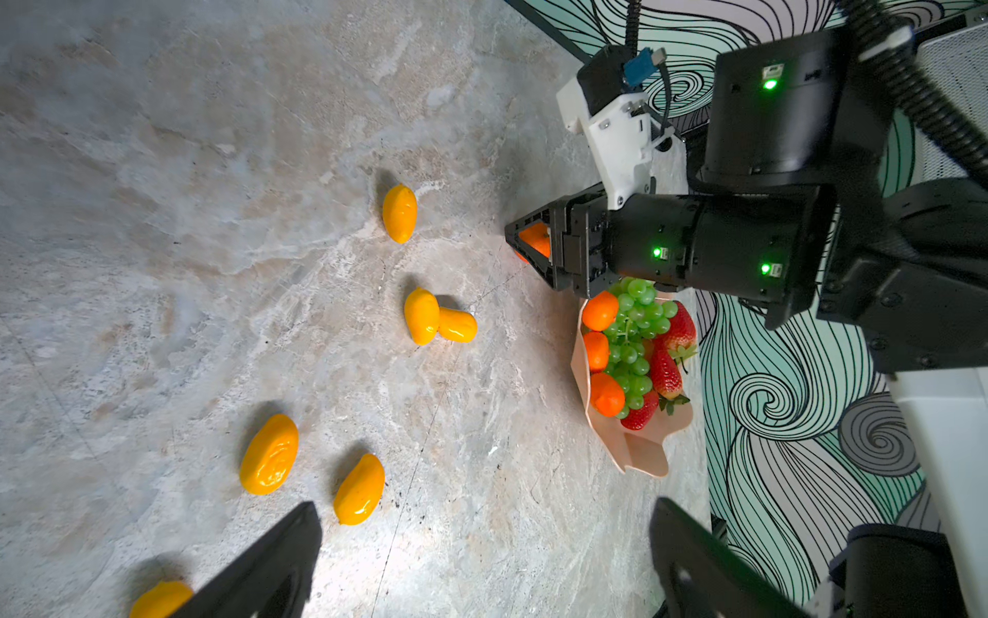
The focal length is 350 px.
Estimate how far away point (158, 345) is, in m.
0.175
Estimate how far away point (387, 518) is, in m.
0.246
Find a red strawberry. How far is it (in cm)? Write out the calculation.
Pixel: (636, 419)
Edges: (627, 428), (658, 396)
Apparent span = sqrt((658 - 627)^2 + (428 - 396)^2) = 45 px
True span: about 5.1 cm
Depth = focal length * true span / apparent span = 350 * 5.1 / 45 = 39.7 cm
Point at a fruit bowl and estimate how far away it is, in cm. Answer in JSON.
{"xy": [636, 449], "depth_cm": 38.7}
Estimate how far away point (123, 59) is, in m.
0.172
